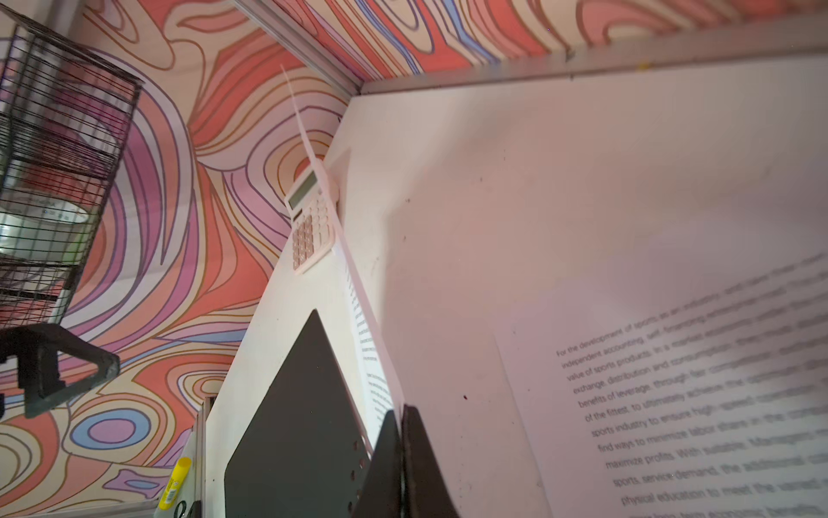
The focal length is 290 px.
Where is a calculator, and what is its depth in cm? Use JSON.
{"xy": [315, 236], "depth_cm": 44.3}
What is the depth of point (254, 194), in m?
0.583
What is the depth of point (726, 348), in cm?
12.4
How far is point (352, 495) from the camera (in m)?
0.253
